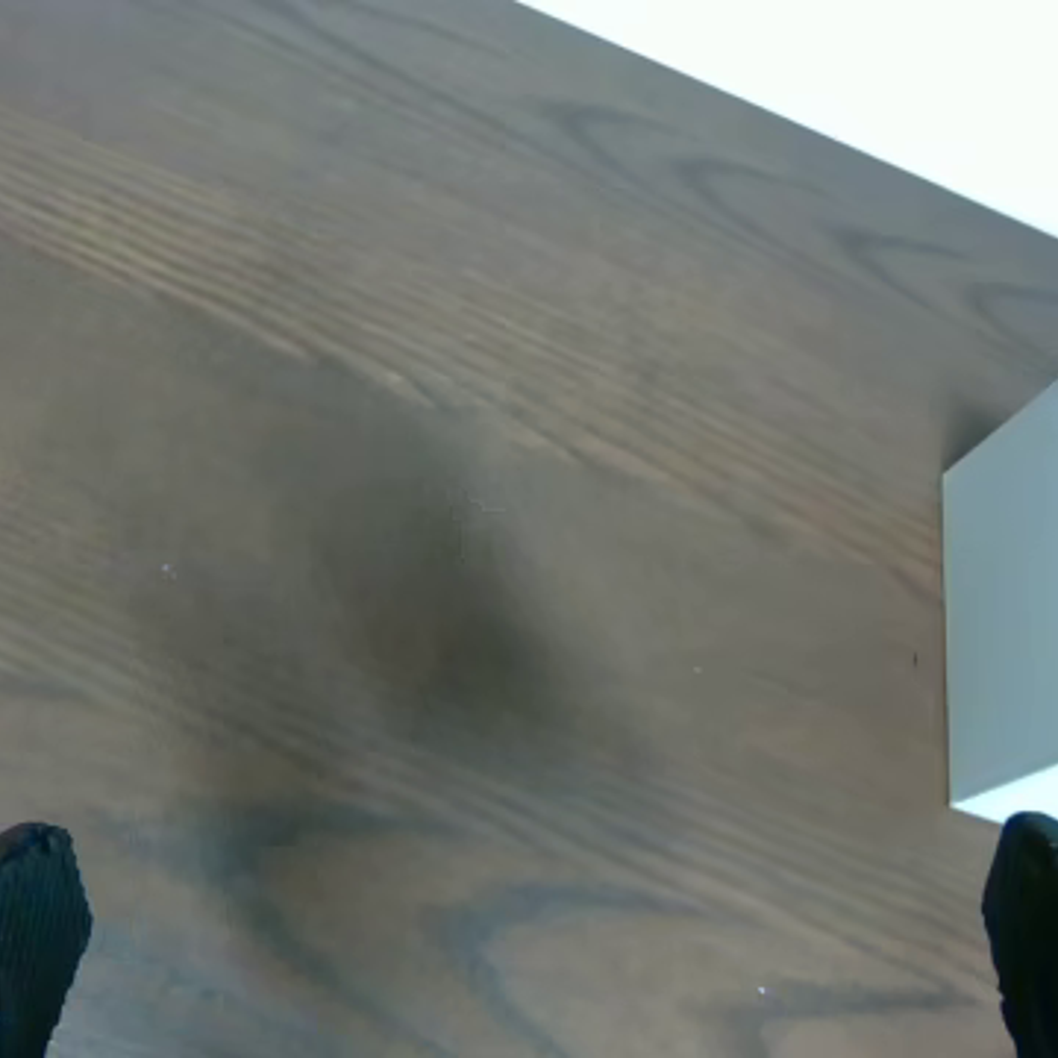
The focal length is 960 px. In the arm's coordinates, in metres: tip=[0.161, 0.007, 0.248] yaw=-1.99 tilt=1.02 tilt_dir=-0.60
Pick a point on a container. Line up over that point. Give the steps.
Container: pixel (1021, 630)
Going straight down, the gripper lands at: (280, 1025)
Error right in the image: about 0.289 m
Error up in the image: about 0.155 m
Image right, in the arm's axes = (cos(yaw), sin(yaw)) = (cos(-1.99), sin(-1.99)) = (-0.407, -0.913)
Image up, in the arm's axes = (-sin(yaw), cos(yaw)) = (0.913, -0.407)
Move = error right * image right + error up * image up = 0.289 * (-0.407, -0.913) + 0.155 * (0.913, -0.407) = (0.024, -0.327) m
Goal = tip + move = (0.161, 0.007) + (0.024, -0.327) = (0.185, -0.320) m
Distance to move = sqrt(0.024^2 + (-0.327)^2) = 0.328 m
Lined up before moving (within 0.02 m)? 0.328 >= 0.02, so no
